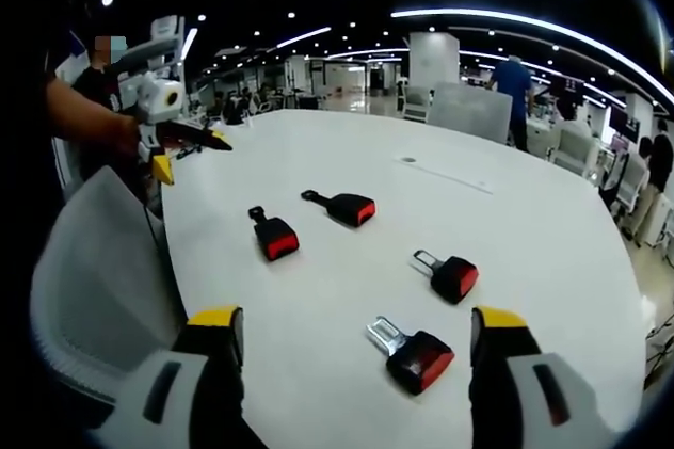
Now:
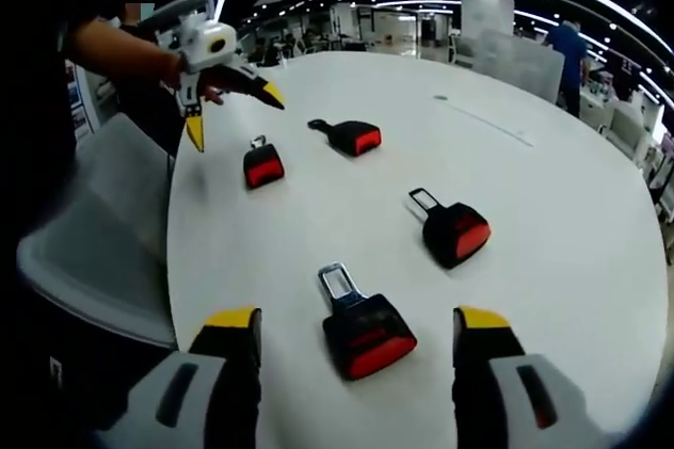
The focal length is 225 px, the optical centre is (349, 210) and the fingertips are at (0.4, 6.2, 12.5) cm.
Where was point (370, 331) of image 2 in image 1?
[425, 356]
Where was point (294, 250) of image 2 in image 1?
[336, 313]
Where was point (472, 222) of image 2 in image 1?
[466, 269]
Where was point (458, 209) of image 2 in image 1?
[453, 261]
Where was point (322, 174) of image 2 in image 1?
[332, 245]
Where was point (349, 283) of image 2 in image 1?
[393, 328]
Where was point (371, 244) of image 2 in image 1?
[395, 298]
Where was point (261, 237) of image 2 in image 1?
[300, 306]
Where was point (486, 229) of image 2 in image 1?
[476, 272]
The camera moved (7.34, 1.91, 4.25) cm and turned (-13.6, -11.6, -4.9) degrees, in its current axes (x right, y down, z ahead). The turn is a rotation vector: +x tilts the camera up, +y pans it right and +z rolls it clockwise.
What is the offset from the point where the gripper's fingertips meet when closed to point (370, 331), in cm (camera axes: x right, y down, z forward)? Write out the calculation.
Match in image 1: (425, 356)
Lens distortion: too large to triangulate
Depth by eye ~ 11.7 cm
Right of the camera ~ 1.2 cm
Down from the camera ~ 7.0 cm
From the fingertips = (right, down, depth) - fingertips = (1.2, 7.0, 11.7) - (0.4, 6.2, 12.5) = (0.8, 0.8, -0.8) cm
If I closed now, would that point be between the fingertips? yes
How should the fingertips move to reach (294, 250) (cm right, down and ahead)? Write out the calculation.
Match in image 1: (336, 313)
Lens distortion: small
Without the rotation = (336, 313) rotated by (13.6, 11.6, 4.9) degrees = (375, 255)
Disparity in x = 375 - 294 = 81 px
Pixels from centre = 375 - 349 = 26 px
Depth = (focal length * move right - pixels from centre * move ahead) / disparity = (225 * 7.34 - 26 * 4.25) / 81 = (1651.5 - 110.5) / 81 = 1541 / 81 = 19.0 cm
Right of the camera = (x - centre x) * depth / focal length = (294 - 349) * 19.0 / 225 = -4.6 cm
Down from the camera = (y - centre y) * depth / focal length = (250 - 210) * 19.0 / 225 = 3.4 cm
From the fingertips = (right, down, depth) - fingertips = (-4.6, 3.4, 19.0) - (0.4, 6.2, 12.5) = (-5.0, -2.8, 6.5) cm
If I closed now, would that point be between the fingertips? no
